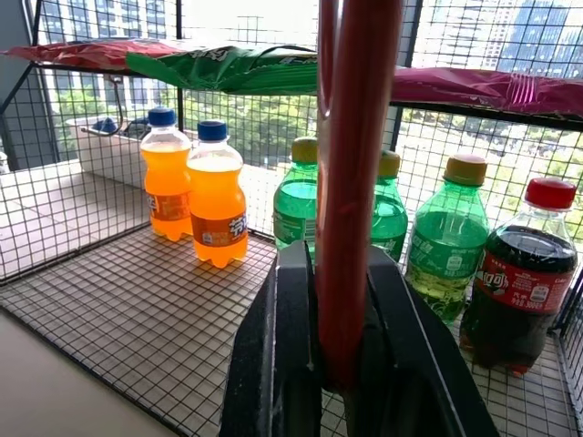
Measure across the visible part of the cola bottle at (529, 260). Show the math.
Real span ≈ 15.3 cm
Opposite edges: (496, 364), (555, 179)
Span in the image = √((555 - 496)² + (364 - 179)²) = 194 px
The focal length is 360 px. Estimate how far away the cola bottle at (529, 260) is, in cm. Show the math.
Distance from the camera = focal length · real span / span in the image = 360 · 15.3 / 194 = 28.4 cm
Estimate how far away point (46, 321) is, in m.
0.314
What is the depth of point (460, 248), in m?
0.289
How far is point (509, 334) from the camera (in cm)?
27.8
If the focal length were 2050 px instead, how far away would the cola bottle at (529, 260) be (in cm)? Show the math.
Distance from the camera = focal length · real span / span in the image = 2050 · 15.3 / 194 = 161.7 cm
